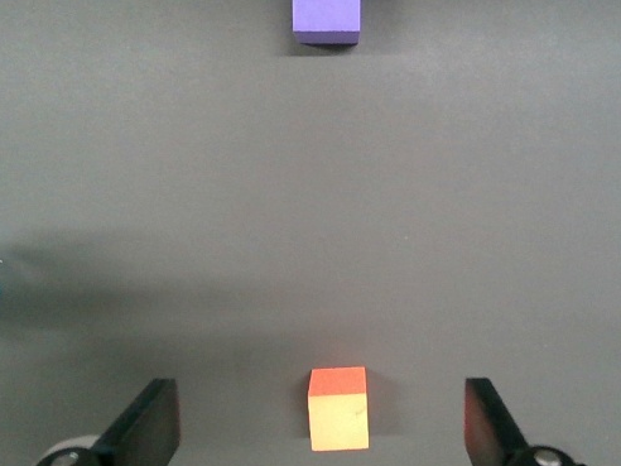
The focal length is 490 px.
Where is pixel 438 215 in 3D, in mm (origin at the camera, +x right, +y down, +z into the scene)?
(138, -19, 518)

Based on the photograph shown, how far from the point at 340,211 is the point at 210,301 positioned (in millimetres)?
177

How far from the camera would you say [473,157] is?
0.504 m

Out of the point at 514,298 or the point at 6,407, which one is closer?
the point at 514,298

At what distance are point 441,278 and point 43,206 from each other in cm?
44.3

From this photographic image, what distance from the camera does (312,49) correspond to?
1.632 ft

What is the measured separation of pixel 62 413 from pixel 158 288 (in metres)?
0.197

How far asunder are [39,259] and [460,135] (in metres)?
0.481

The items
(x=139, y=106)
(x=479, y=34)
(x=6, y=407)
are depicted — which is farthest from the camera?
(x=6, y=407)

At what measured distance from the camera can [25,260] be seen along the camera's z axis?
1.855 ft

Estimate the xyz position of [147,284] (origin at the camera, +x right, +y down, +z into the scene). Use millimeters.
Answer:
(-181, 57, 558)

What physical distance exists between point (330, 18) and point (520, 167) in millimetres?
249

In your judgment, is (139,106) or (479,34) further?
(139,106)

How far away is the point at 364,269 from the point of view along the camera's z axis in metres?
0.536

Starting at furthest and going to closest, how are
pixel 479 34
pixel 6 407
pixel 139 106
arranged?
1. pixel 6 407
2. pixel 139 106
3. pixel 479 34

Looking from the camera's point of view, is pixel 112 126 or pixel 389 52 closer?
pixel 389 52

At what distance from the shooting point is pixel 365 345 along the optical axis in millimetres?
552

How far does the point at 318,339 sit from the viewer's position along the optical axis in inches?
21.83

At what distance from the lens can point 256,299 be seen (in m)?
0.551

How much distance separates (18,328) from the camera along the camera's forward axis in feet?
1.906

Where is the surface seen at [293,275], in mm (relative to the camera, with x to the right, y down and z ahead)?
(-18, 47, 543)

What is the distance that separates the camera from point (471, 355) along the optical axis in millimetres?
544

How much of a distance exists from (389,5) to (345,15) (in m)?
0.078
